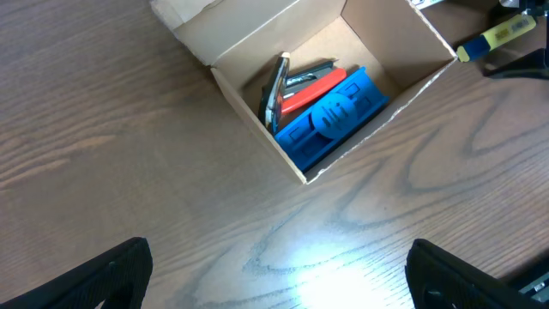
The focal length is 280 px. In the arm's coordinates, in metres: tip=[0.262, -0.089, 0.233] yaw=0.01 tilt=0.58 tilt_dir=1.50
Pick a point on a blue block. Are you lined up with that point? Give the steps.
Blue block: pixel (334, 116)
Going straight down, the gripper lands at: (264, 207)
Gap right in the image ≈ 0.078 m
Gap up in the image ≈ 0.107 m
Image right, in the arm's axes = (cos(yaw), sin(yaw)) = (cos(0.01), sin(0.01)) = (1.000, 0.010)
Image up, in the arm's axes = (-sin(yaw), cos(yaw)) = (-0.010, 1.000)
Move = gap right * image right + gap up * image up = 0.078 * (1.000, 0.010) + 0.107 * (-0.010, 1.000) = (0.077, 0.108) m
Goal = tip + move = (0.262, -0.089) + (0.077, 0.108) = (0.339, 0.019) m
Length of the move = sqrt(0.077^2 + 0.108^2) = 0.133 m
Lined up (within 0.02 m)? 0.133 >= 0.02, so no
